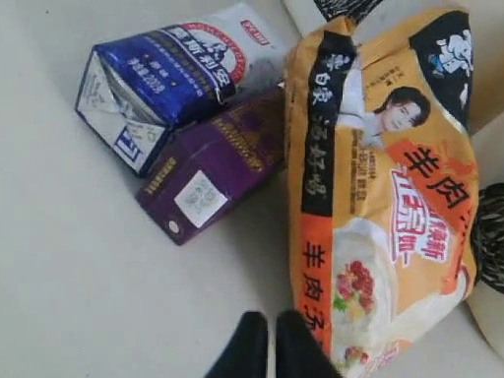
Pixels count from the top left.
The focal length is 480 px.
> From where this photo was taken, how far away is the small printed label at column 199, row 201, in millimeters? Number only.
195
